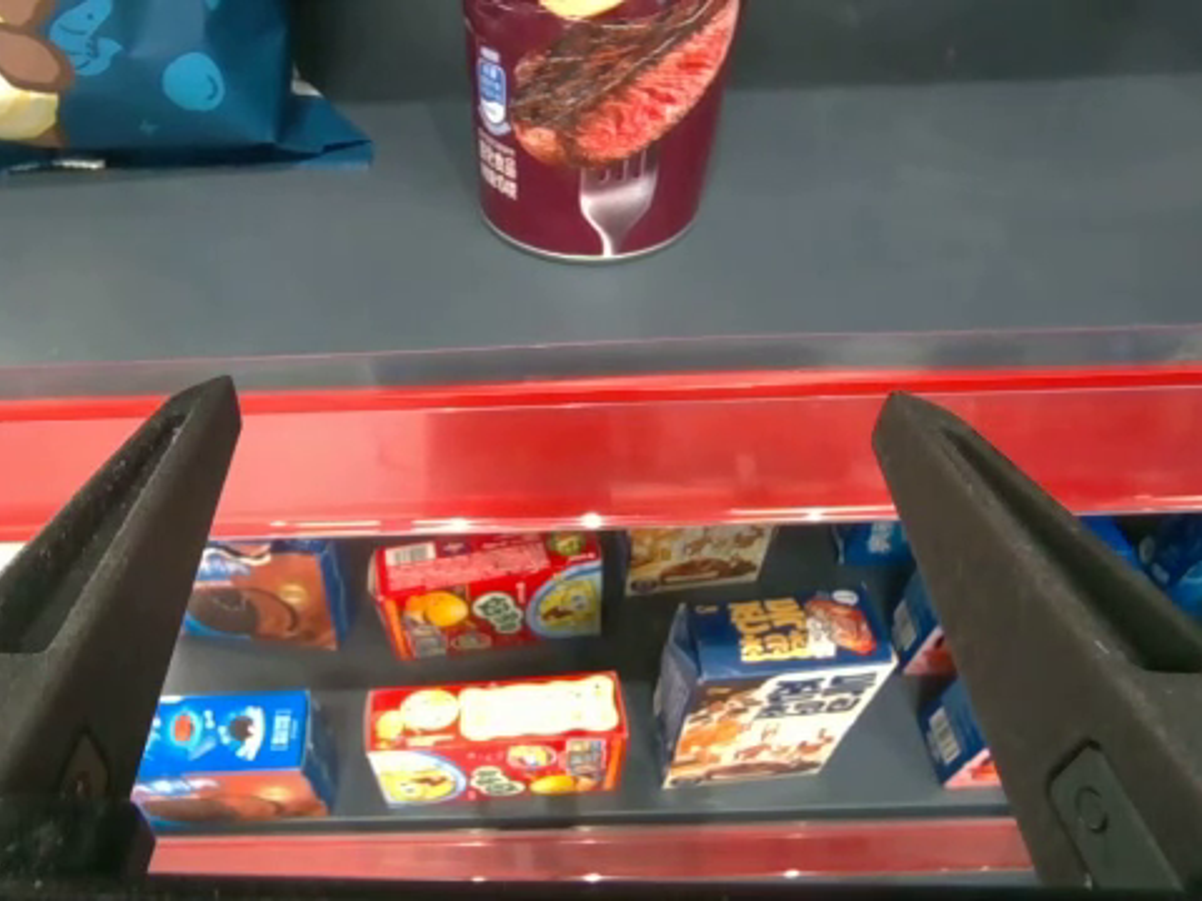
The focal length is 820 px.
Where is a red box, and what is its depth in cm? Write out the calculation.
Pixel: (522, 737)
Edge pixels: (366, 749), (626, 730)
Size in pixels = √((626 − 366)² + (749 − 730)²) = 261 px
Actual size ≈ 14.4 cm
Distance = focal length × actual size / size in pixels = 820 × 14.4 / 261 = 45.2 cm
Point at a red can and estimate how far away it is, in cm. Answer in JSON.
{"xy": [599, 71], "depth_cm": 18.5}
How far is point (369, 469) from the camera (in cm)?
20.7
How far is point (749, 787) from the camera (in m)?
0.49
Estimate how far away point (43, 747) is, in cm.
7.1
